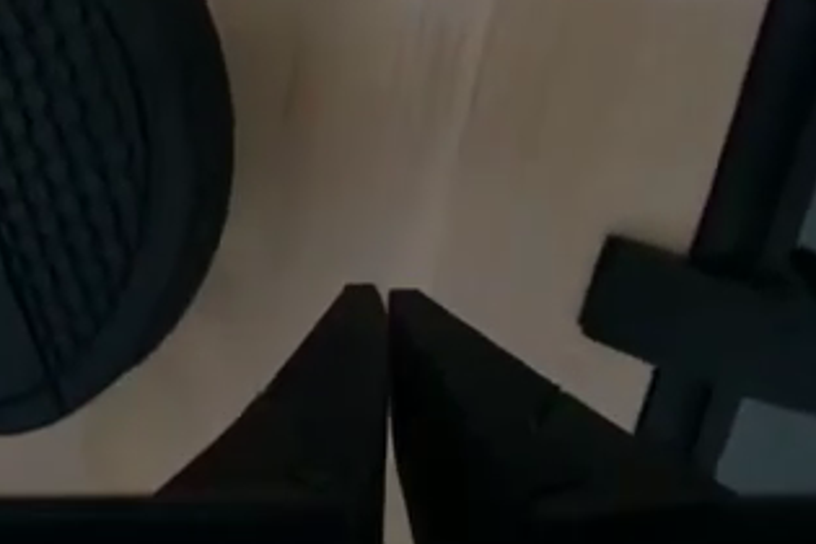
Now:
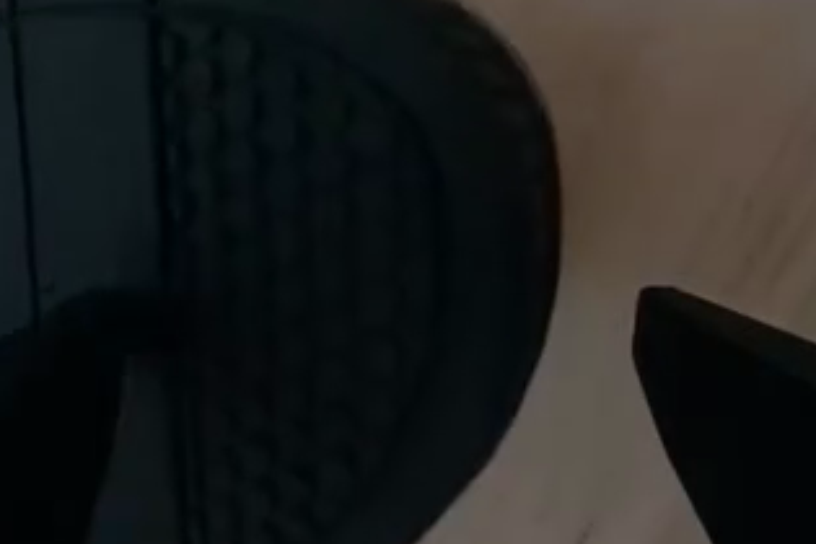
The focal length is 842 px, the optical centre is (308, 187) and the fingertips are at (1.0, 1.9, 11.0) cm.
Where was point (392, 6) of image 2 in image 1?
out of view
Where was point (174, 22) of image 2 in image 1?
out of view
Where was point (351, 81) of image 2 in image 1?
out of view
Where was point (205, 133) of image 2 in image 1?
out of view
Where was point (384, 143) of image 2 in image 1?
[76, 13]
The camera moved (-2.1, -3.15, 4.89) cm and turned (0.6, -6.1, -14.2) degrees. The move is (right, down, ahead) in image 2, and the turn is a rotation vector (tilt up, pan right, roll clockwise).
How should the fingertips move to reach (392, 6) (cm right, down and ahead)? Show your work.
Same point in image 1: out of view, so can't triangulate
Estimated depth ≈ 9.1 cm
Right of the camera = (x - centre x) * depth / focal length = (392 - 308) * 9.1 / 842 = 0.9 cm
Down from the camera = (y - centre y) * depth / focal length = (6 - 187) * 9.1 / 842 = -2.0 cm
From the fingertips = (right, down, depth) - fingertips = (0.9, -2.0, 9.1) - (1.0, 1.9, 11.0) = (-0.1, -3.9, -1.9) cm
Would the fingertips close on that exact spot? no
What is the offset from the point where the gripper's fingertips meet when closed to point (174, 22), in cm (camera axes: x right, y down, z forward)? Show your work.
Same point in image 1: out of view, so can't triangulate
Estimated depth ≈ 10.0 cm
Right of the camera = (x - centre x) * depth / focal length = (174 - 308) * 10.0 / 842 = -1.6 cm
Down from the camera = (y - centre y) * depth / focal length = (22 - 187) * 10.0 / 842 = -2.0 cm
From the fingertips = (right, down, depth) - fingertips = (-1.6, -2.0, 10.0) - (1.0, 1.9, 11.0) = (-2.6, -3.9, -1.0) cm
Would the fingertips close on that exact spot? no
